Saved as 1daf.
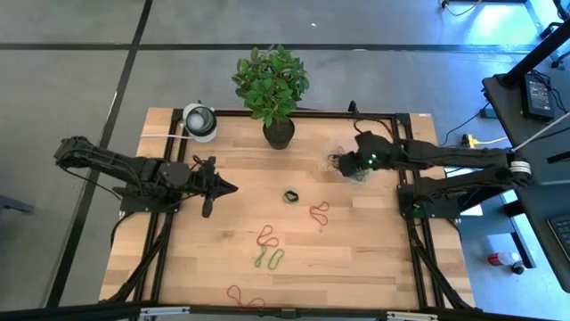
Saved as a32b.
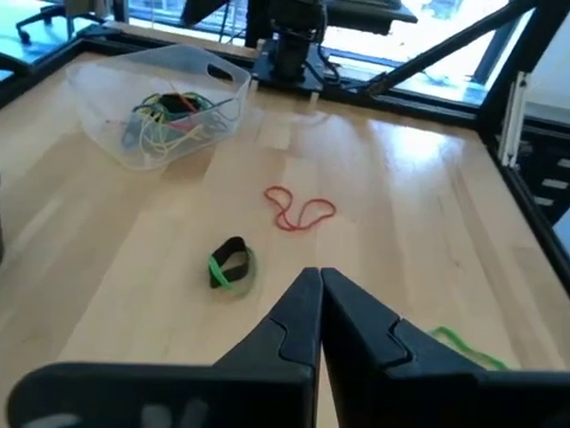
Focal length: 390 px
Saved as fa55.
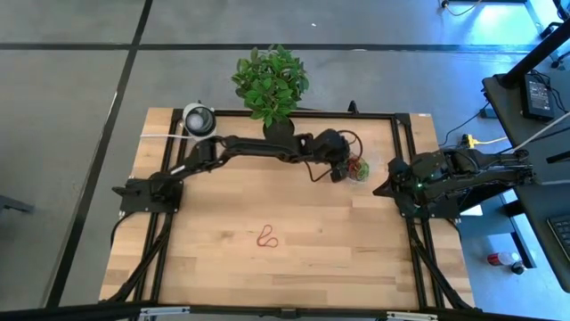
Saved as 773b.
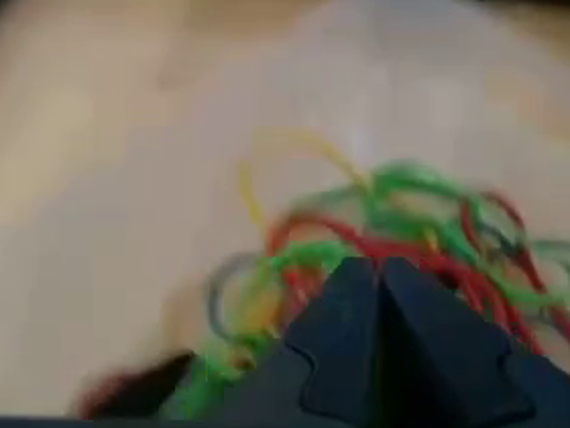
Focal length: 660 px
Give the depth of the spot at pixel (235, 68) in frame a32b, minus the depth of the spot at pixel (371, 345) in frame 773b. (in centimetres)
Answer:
44.8 cm.
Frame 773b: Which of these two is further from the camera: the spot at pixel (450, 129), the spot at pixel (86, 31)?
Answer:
The spot at pixel (86, 31).
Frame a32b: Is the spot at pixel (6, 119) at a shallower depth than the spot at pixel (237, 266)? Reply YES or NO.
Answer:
NO.
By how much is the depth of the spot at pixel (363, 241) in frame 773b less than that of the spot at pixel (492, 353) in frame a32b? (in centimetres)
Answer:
13.3 cm.
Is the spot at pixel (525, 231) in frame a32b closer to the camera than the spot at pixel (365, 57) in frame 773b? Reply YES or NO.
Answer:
NO.
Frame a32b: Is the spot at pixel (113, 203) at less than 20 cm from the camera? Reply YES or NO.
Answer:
NO.
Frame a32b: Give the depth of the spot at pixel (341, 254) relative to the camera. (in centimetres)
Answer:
About 40.4 cm.
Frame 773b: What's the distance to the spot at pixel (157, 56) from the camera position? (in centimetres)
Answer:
About 31.2 cm.
